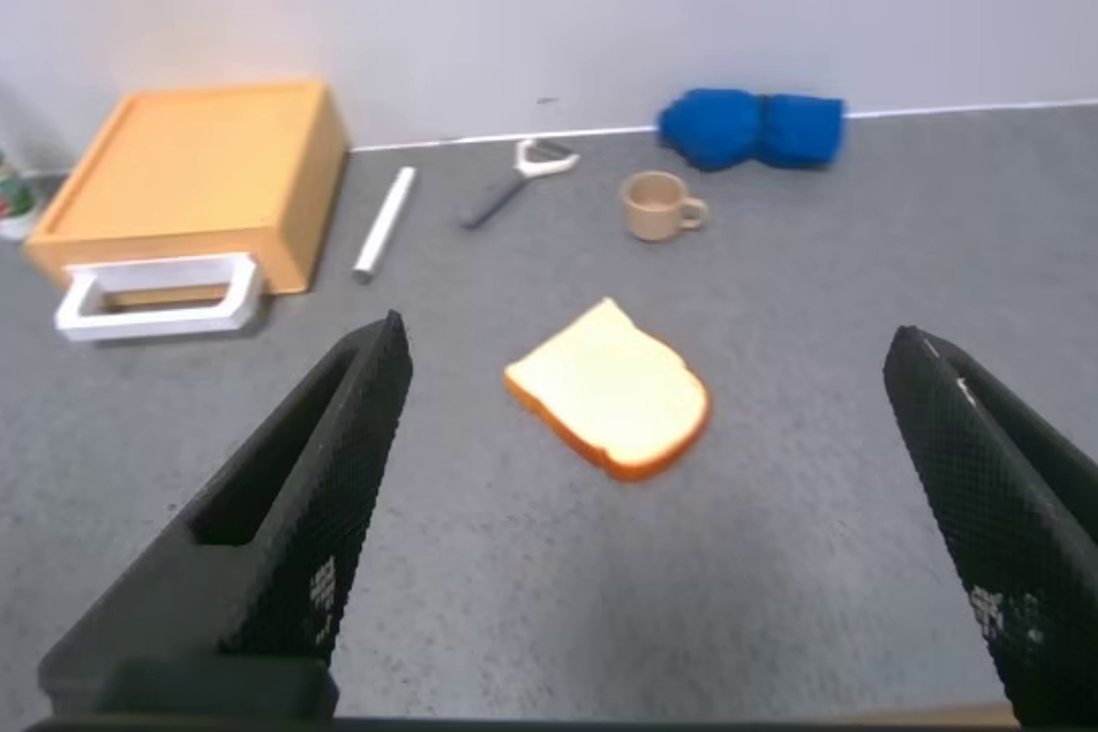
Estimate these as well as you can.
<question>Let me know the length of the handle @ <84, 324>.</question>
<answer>about 15.5 centimeters</answer>
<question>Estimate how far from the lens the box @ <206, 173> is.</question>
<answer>about 55.5 centimeters</answer>
